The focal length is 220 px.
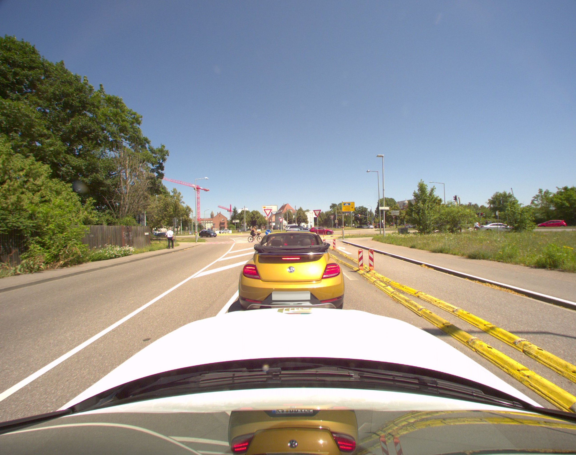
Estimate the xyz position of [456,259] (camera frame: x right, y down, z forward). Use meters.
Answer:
(6.55, 1.31, 8.61)

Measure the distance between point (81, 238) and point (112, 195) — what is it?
782 centimetres

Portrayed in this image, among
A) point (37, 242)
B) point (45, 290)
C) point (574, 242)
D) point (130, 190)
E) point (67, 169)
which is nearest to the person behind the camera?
point (45, 290)

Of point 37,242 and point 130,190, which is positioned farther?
point 130,190

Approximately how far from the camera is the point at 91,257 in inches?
462

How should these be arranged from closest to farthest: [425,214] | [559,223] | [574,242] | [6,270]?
[6,270] < [574,242] < [425,214] < [559,223]

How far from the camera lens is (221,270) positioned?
26.1 ft

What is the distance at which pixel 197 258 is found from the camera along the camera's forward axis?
489 inches

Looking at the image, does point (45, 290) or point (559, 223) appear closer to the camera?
point (45, 290)

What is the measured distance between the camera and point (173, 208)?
35563 mm

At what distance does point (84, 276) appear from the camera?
8211mm

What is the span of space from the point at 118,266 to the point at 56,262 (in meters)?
2.09

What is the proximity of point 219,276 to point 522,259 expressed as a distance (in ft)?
33.1

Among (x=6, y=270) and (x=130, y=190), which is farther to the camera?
(x=130, y=190)

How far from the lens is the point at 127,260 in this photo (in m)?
12.0

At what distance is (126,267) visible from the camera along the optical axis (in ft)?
32.8

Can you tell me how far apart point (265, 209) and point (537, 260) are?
59.8ft

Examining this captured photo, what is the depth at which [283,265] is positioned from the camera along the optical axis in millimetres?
3446

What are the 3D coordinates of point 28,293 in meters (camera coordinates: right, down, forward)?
(-7.34, 1.84, 6.00)

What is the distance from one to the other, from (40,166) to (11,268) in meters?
6.27

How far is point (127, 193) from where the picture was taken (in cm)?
1765

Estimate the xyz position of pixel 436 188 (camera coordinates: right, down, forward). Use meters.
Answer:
(15.38, -3.91, 22.91)

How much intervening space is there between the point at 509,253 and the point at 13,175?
22.4 meters
